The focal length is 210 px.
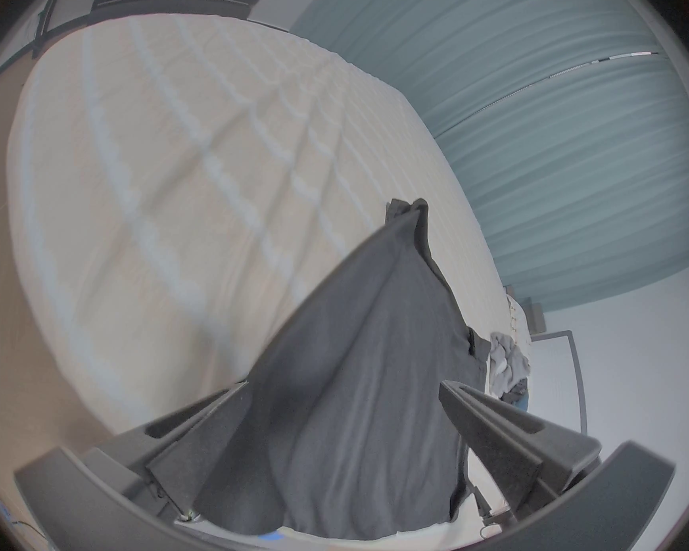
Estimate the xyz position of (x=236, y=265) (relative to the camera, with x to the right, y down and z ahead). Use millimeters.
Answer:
(-77, -8, 136)

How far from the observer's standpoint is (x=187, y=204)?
0.122 meters

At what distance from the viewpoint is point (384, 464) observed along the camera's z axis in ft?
0.557

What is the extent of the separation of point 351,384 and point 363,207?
21.2 cm

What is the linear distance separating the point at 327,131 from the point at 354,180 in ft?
0.283

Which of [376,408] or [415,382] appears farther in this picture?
[415,382]

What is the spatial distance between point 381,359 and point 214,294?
6.73 inches

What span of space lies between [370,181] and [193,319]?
290mm

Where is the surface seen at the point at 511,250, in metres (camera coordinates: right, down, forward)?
(1.264, -0.206, 1.297)

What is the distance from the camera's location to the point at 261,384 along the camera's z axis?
0.382ft

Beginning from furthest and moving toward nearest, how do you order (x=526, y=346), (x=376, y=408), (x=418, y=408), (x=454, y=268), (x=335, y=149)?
(x=526, y=346)
(x=454, y=268)
(x=335, y=149)
(x=418, y=408)
(x=376, y=408)

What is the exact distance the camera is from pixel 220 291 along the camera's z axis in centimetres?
12.5

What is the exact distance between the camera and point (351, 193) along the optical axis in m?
0.255

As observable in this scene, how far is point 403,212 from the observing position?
0.300 meters

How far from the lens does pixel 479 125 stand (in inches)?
39.40

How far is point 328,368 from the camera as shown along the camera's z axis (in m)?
0.157

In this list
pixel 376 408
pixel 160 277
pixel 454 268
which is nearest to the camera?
pixel 160 277

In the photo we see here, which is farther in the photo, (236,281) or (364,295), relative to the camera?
(364,295)

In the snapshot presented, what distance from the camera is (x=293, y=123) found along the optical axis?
0.219m

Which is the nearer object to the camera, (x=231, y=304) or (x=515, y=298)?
(x=231, y=304)

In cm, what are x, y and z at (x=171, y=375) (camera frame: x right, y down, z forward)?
(-10.4, 5.9, 9.2)

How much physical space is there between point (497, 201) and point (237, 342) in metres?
1.656

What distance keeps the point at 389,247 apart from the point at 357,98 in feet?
1.384
